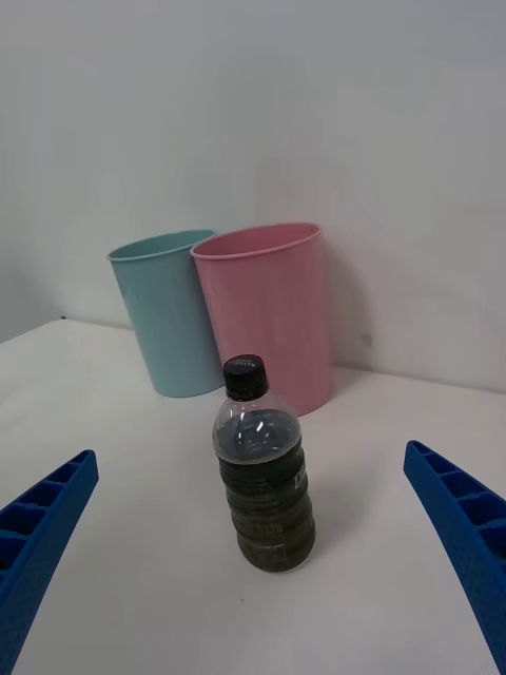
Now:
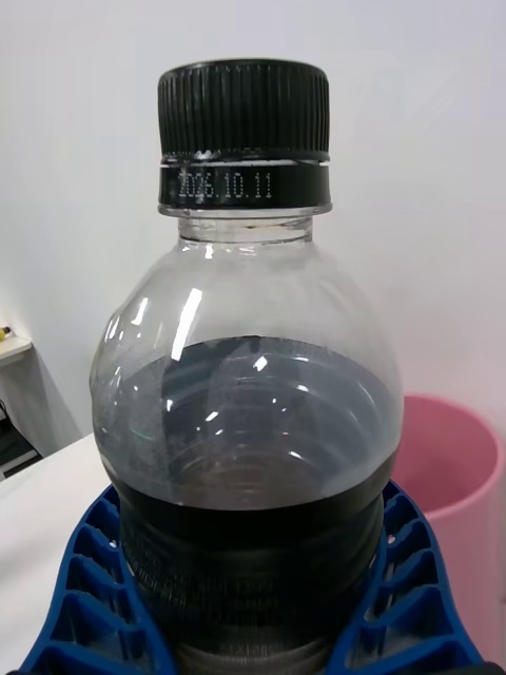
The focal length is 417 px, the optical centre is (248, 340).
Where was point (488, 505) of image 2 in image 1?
[308, 246]
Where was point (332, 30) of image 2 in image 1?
out of view
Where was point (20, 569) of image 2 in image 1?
out of view
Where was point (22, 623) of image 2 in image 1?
out of view
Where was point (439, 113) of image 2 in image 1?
[284, 21]
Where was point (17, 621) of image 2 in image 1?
out of view
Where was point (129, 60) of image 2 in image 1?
out of view
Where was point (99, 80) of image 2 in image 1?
out of view
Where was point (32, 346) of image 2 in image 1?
out of view
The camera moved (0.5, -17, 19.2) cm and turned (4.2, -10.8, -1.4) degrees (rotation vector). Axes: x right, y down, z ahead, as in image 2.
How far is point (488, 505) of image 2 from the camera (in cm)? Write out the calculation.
Same point in image 1: (308, 246)
Lens distortion: small
Without the rotation = (308, 246) rotated by (-4.2, 10.8, 1.4) degrees = (392, 277)
Shift in y = 277 − 505 = -228 px
Pixels from centre = 277 − 340 = -63 px
Depth = (focal length × move down − pixels from centre × move ahead) ÷ shift = (417 × (-17) − (-63) × 19.2) ÷ (-228) = (-7089 − (-1209.6)) ÷ (-228) = -5879.4 ÷ (-228) = 25.8 cm
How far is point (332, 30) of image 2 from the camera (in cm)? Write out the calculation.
Same point in image 1: out of view, so can't triangulate
Estimated depth ≈ 31.8 cm
